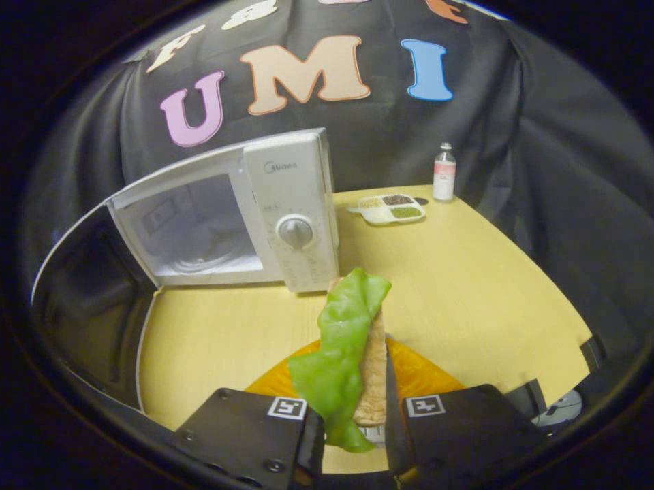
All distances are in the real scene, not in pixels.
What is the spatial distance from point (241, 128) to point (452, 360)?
801 mm

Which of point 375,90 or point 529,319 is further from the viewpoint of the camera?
point 375,90

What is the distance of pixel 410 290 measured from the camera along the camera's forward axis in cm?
31.6

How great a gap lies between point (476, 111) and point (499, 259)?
565 mm

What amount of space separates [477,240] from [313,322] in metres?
0.385

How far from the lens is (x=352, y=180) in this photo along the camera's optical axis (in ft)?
2.185

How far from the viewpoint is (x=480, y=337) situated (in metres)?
0.215

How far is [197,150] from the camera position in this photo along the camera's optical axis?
596 millimetres

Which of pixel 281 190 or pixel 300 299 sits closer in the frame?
pixel 281 190

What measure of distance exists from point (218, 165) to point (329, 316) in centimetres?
24.3

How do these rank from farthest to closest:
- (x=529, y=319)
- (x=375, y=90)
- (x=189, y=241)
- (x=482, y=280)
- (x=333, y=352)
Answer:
1. (x=375, y=90)
2. (x=189, y=241)
3. (x=482, y=280)
4. (x=529, y=319)
5. (x=333, y=352)

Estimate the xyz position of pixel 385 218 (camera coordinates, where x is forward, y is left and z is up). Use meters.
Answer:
(0.492, -0.135, 0.070)

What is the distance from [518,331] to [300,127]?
29.12 inches

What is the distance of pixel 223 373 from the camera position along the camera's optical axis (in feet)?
0.746

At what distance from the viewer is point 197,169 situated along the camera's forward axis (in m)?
0.233

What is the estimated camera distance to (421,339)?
23.9 cm

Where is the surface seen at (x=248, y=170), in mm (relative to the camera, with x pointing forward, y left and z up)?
(213, 86, 91)

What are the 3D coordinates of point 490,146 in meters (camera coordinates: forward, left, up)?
(0.536, -0.567, 0.411)

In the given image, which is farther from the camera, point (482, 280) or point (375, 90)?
point (375, 90)

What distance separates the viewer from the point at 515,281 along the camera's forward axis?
0.277 meters

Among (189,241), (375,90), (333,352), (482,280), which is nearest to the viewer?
(333,352)

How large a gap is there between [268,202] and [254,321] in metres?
0.206

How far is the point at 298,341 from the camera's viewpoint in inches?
10.59
